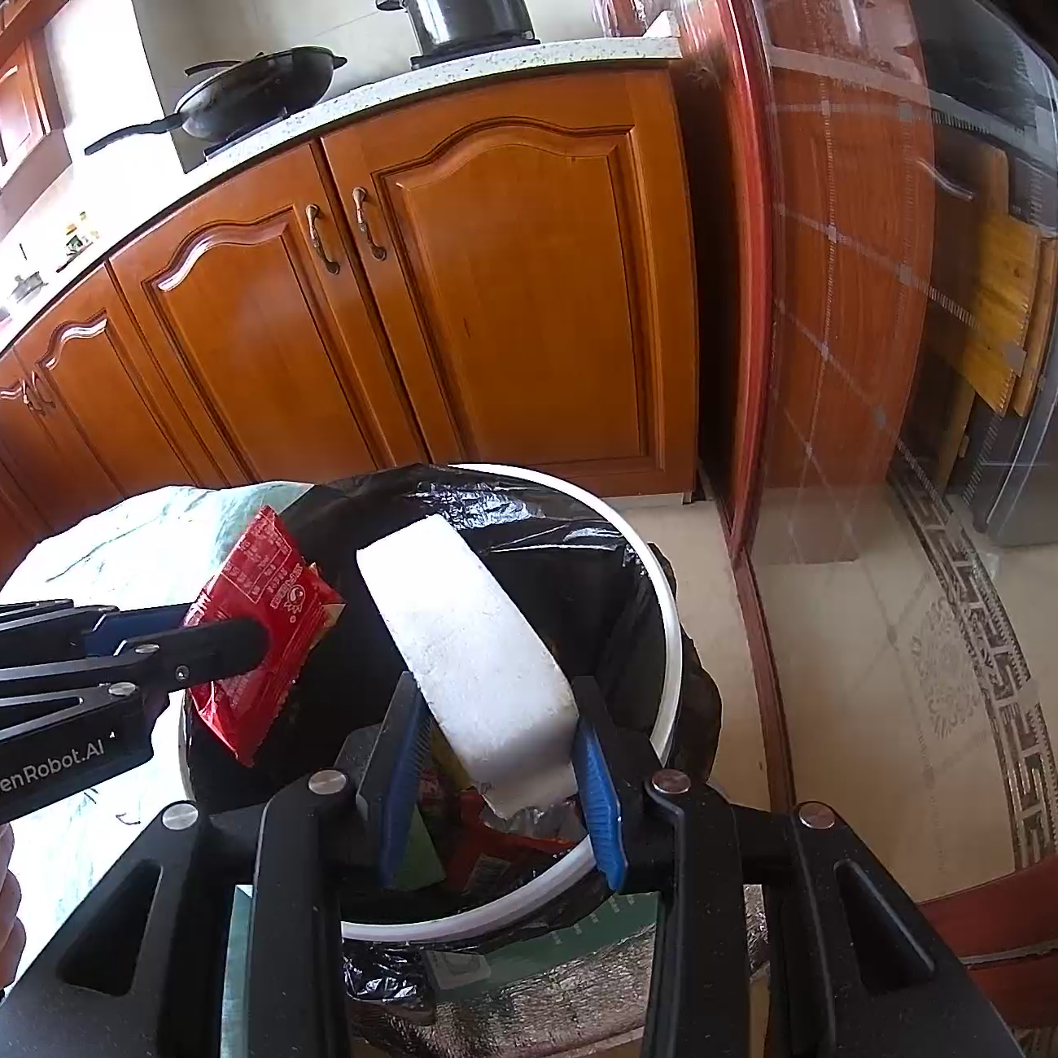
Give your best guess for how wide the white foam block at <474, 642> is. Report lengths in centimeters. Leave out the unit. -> 2.9
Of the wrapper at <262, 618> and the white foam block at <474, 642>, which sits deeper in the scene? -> wrapper
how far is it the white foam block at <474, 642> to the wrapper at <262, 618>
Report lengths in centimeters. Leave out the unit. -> 9.1
